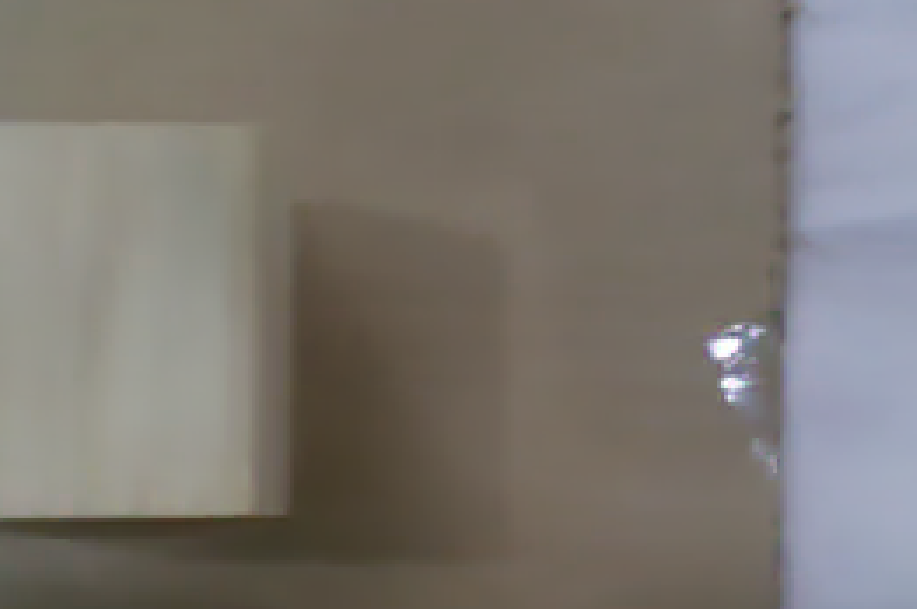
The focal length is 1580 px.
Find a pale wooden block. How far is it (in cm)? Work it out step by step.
Pixel: (78, 246)
Edge pixels: (71, 127), (71, 516)
Apparent size = 516 - 127 = 389 px
Real size ≈ 6.0 cm
Depth = focal length · real size / apparent size = 1580 · 6.0 / 389 = 24.4 cm
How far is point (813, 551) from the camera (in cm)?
30.7
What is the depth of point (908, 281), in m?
0.31
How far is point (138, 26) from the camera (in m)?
0.31
